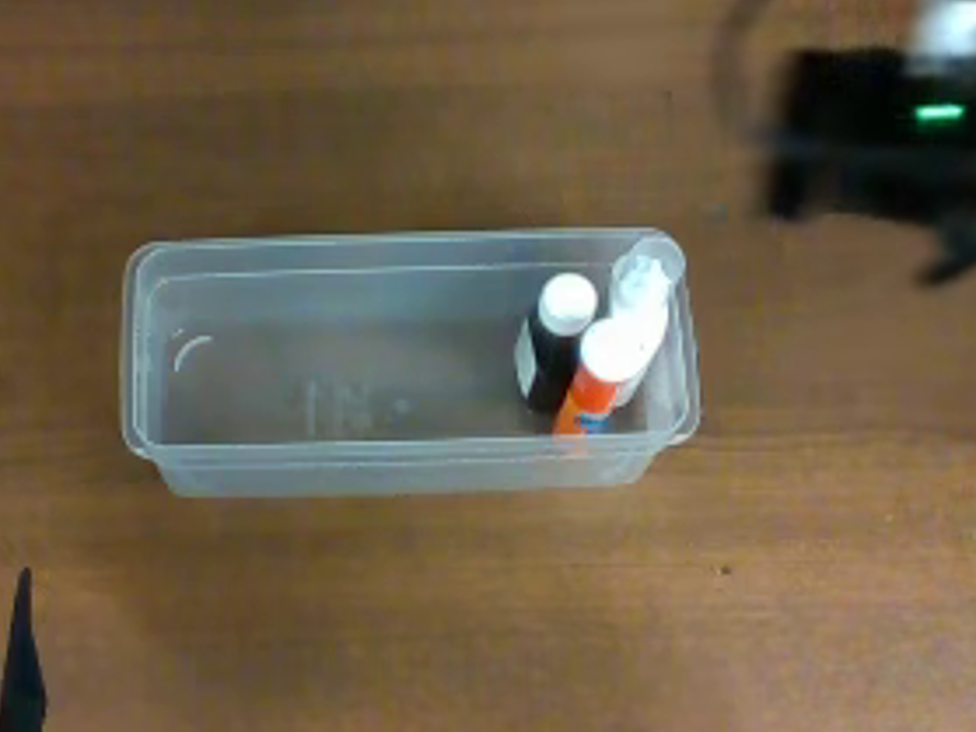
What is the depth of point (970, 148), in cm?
55.9
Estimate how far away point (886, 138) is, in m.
0.615
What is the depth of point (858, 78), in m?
0.617
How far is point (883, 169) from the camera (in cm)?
61.4
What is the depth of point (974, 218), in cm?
60.6
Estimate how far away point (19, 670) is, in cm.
72.4
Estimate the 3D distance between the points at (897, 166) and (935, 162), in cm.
2.5
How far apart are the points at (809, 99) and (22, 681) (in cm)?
42.1
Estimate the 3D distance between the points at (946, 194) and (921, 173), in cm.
1.3
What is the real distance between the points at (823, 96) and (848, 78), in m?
0.012
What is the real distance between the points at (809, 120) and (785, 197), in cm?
3.2
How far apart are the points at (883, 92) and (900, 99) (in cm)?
0.7
